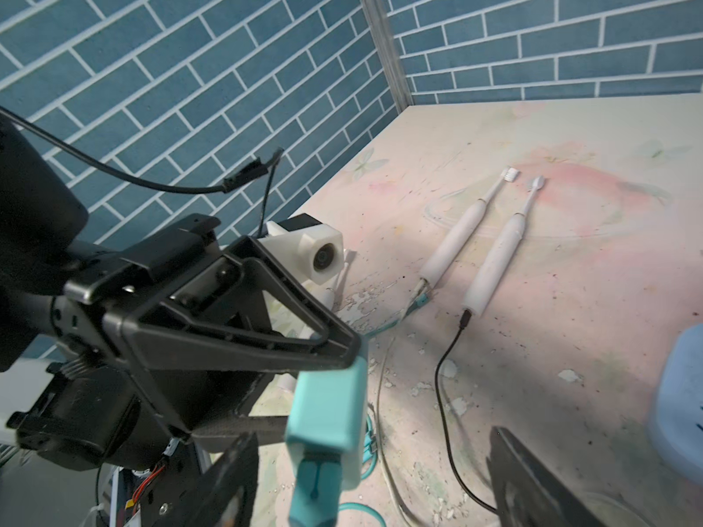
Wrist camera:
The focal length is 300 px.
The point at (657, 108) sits 37.7 cm from the camera.
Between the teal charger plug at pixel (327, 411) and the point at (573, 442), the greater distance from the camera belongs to the point at (573, 442).
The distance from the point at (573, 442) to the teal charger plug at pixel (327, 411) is 21.1 cm.
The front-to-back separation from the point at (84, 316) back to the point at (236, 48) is 43.7 cm.
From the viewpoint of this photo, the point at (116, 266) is 12.5 cm away.
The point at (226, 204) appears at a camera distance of 64.3 cm.
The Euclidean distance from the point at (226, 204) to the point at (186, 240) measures 55.1 cm.
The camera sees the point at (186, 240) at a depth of 13.7 cm.
